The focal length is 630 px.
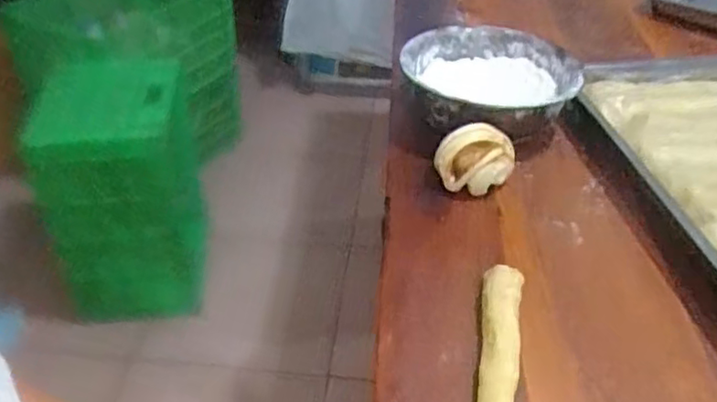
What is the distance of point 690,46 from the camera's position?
1.09 m

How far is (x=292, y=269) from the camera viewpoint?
1.70 metres

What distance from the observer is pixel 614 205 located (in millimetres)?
712

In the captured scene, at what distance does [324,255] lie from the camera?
171.0 cm

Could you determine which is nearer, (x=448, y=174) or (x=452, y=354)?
(x=452, y=354)

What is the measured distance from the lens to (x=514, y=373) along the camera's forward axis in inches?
19.72

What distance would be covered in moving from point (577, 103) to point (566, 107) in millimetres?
16

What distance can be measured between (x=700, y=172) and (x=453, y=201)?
0.923 ft

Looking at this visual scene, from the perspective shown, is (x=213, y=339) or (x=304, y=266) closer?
(x=213, y=339)

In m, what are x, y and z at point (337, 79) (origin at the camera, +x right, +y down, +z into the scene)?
(-0.081, -0.458, 2.377)

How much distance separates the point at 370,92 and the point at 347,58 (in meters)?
0.14

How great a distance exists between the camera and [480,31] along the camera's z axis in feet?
3.03

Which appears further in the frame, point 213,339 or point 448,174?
point 213,339

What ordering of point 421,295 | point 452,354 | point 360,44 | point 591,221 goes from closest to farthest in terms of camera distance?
point 452,354 < point 421,295 < point 591,221 < point 360,44

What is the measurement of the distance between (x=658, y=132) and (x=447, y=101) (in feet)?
0.88

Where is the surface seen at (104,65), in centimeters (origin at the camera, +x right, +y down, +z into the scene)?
(-56.4, -30.2, 140.8)

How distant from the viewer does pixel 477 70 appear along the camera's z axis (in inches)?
36.56

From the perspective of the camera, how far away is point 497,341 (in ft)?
1.72

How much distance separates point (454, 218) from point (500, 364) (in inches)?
8.77

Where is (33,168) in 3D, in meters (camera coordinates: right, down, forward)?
(-0.753, -0.075, 1.467)

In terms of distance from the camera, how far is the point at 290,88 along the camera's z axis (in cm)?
233.7

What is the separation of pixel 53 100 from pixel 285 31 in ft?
3.46

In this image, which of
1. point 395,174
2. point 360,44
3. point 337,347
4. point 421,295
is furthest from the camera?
point 360,44
